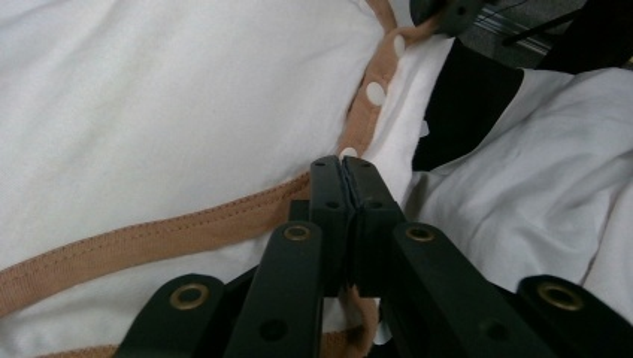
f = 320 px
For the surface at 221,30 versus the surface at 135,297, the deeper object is the surface at 221,30.
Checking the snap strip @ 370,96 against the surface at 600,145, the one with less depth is the snap strip @ 370,96.
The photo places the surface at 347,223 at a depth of 0.083 m.
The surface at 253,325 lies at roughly 0.049 m from the camera.
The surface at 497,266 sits 0.140 m from the camera.
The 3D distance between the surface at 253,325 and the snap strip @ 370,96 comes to 0.098 m.
